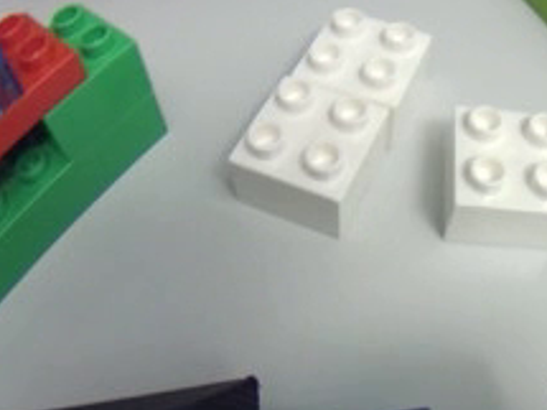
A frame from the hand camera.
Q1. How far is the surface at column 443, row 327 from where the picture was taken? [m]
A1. 0.136

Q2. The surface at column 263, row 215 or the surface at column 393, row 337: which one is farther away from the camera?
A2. surface at column 263, row 215

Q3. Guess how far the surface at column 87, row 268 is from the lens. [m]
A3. 0.156

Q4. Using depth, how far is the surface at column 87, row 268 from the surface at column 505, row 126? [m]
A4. 0.118

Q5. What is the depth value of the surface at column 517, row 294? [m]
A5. 0.137

